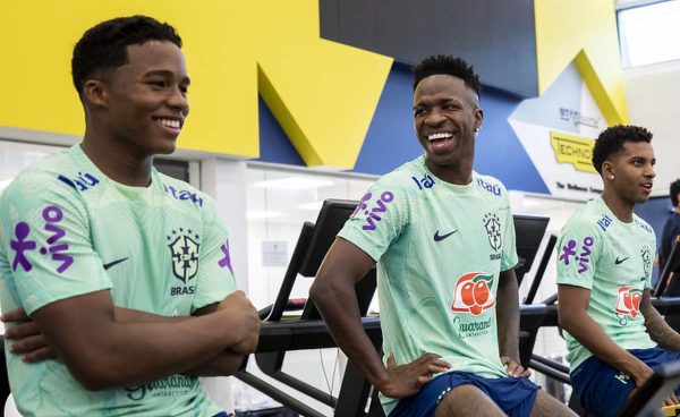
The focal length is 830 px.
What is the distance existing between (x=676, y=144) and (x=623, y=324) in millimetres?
7907

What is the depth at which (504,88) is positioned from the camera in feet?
28.6

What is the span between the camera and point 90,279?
1545 mm

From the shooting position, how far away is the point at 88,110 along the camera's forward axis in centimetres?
178

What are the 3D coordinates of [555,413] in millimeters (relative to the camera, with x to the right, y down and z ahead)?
(569, 539, 2182)

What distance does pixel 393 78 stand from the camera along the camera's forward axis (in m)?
7.73

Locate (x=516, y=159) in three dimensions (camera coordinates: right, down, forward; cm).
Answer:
(190, -53, 893)

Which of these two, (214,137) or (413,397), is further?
(214,137)

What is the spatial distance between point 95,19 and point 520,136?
16.9 ft

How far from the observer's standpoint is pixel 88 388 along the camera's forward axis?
1534mm

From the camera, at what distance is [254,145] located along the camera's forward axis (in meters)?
6.21

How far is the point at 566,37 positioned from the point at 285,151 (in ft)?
15.7

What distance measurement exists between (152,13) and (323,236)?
10.9 feet

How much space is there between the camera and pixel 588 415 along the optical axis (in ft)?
11.6

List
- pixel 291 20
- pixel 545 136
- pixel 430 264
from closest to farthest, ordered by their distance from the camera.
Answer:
pixel 430 264
pixel 291 20
pixel 545 136

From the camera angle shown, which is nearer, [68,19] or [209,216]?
[209,216]

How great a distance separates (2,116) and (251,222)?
239 cm

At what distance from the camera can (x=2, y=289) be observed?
166 cm

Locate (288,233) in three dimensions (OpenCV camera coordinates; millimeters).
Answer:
(-437, 216, 7004)

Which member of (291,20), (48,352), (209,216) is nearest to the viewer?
(48,352)

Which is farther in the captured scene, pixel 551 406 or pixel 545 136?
pixel 545 136

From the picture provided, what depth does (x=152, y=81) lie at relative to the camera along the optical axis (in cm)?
177

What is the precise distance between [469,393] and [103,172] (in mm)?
1043
